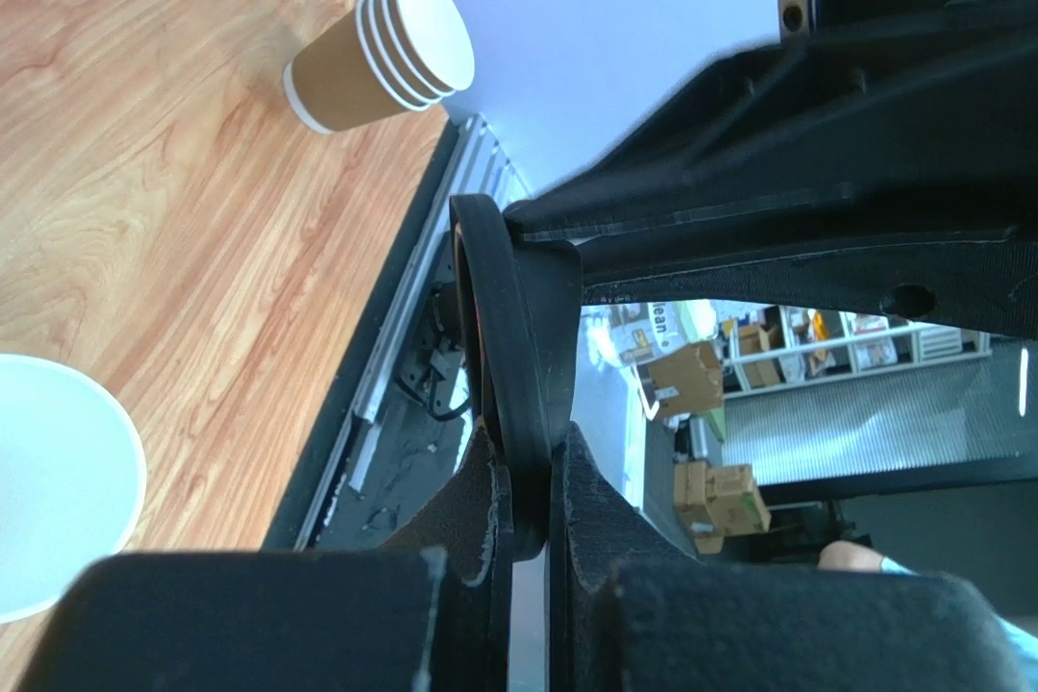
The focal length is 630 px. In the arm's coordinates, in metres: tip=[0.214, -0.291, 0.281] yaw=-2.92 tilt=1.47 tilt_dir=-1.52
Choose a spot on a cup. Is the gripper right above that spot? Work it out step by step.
Cup: pixel (30, 472)
Going straight down, the gripper lands at: (112, 518)
Error right in the picture ≈ -0.016 m
Error up in the picture ≈ 0.020 m
Picture right, in the arm's axes = (cos(yaw), sin(yaw)) = (cos(-2.92), sin(-2.92)) = (-0.976, -0.220)
Picture up, in the arm's axes = (-sin(yaw), cos(yaw)) = (0.220, -0.976)
Move = error right × picture right + error up × picture up = -0.016 × (-0.976, -0.220) + 0.020 × (0.220, -0.976) = (0.020, -0.016) m
Goal = tip + move = (0.214, -0.291) + (0.020, -0.016) = (0.234, -0.307) m
Distance to move = √(0.020² + (-0.016)²) = 0.026 m
Lined up (within 0.02 m)? 0.026 ≥ 0.02, so no
